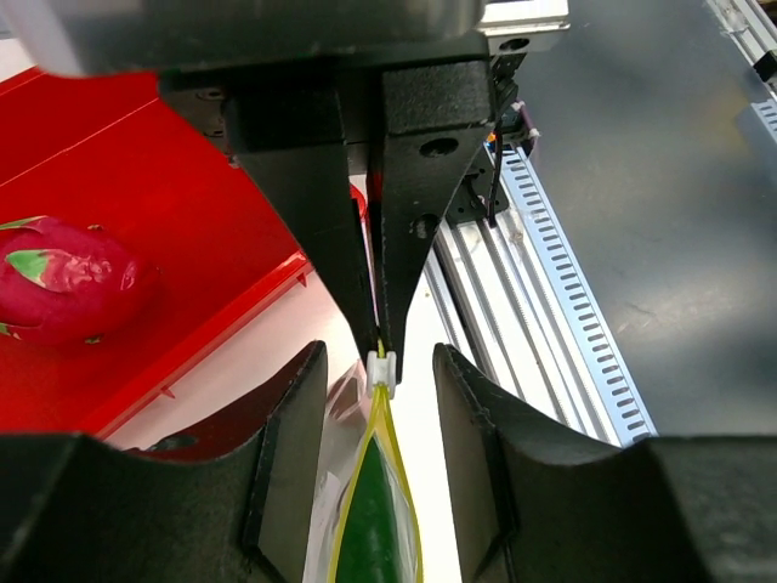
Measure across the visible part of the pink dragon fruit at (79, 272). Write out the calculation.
True size ≈ 8.4 cm
Endpoints: (79, 228), (79, 340)
Size in pixels = 340 - 228 = 112 px
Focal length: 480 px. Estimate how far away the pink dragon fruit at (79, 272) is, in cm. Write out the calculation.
Distance = focal length * true size / size in pixels = 480 * 8.4 / 112 = 36.0 cm
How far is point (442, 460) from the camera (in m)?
0.40
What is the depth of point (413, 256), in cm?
13.4
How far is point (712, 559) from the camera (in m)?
0.03
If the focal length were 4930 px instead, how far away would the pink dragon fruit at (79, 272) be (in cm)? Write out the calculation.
Distance = focal length * true size / size in pixels = 4930 * 8.4 / 112 = 369.8 cm
